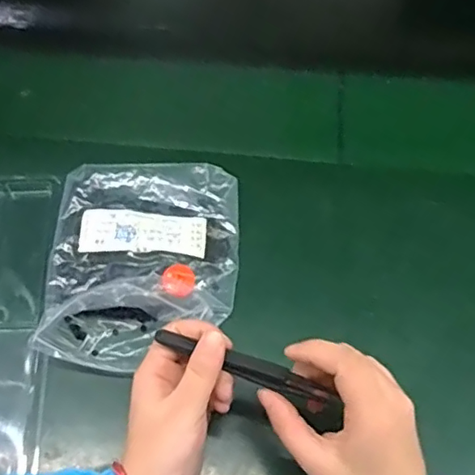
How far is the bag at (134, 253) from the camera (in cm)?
43.4
